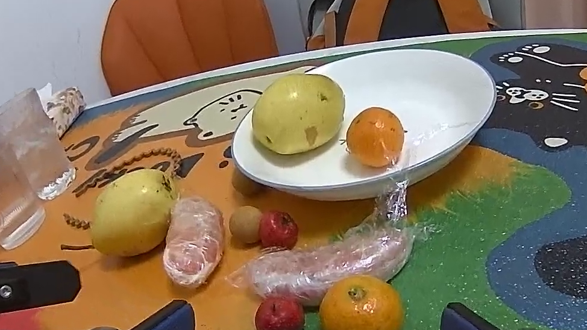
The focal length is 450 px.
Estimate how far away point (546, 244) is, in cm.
23.0
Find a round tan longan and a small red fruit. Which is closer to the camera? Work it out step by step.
Round tan longan: at (244, 221), depth ≈ 29.8 cm
Small red fruit: at (281, 316), depth ≈ 22.8 cm
Depths: 22.8 < 29.8
Closer to the camera: small red fruit
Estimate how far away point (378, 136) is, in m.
0.303
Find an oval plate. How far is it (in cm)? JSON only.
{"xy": [442, 96], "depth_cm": 35.8}
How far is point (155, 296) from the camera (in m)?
0.294
